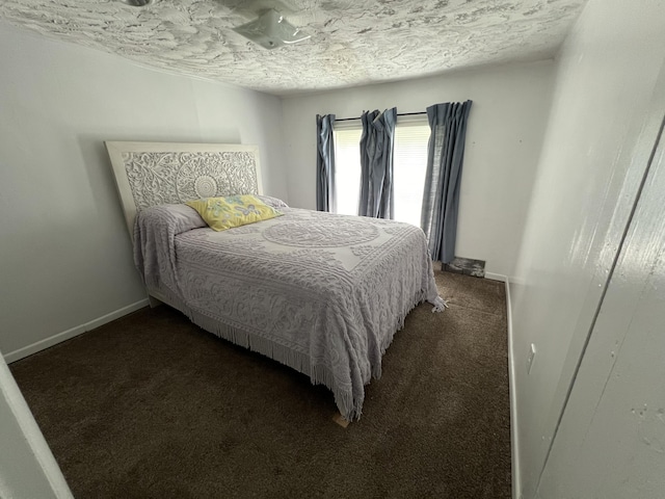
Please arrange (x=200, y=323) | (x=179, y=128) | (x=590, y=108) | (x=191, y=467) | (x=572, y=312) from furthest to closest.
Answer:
(x=179, y=128)
(x=200, y=323)
(x=191, y=467)
(x=590, y=108)
(x=572, y=312)

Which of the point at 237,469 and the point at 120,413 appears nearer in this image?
the point at 237,469

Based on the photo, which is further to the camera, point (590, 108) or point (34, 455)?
point (590, 108)

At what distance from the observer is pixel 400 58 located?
7.21 ft

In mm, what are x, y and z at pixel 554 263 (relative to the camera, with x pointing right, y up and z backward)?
(965, -61, -1142)

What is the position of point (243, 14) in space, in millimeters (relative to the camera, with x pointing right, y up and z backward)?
(-490, 1299, -1449)

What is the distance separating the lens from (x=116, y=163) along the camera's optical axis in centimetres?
207

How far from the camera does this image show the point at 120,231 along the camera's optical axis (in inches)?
89.1

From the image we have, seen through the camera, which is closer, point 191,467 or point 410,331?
point 191,467

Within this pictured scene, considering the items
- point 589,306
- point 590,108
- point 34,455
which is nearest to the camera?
point 34,455

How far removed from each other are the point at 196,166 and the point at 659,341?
3041mm

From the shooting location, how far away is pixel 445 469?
117 centimetres

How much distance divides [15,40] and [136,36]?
0.70 metres

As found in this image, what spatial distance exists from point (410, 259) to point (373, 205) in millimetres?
1483

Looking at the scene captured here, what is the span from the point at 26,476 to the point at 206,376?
151cm

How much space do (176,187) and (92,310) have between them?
1237 mm

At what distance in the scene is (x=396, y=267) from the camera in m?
1.81

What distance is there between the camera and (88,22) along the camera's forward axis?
154 cm

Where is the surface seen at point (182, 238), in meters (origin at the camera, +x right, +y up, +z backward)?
(-1.17, 0.08, -2.04)

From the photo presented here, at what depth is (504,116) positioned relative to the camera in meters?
2.54

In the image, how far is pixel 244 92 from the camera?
124 inches

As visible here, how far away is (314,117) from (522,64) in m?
2.28

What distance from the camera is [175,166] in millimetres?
2447
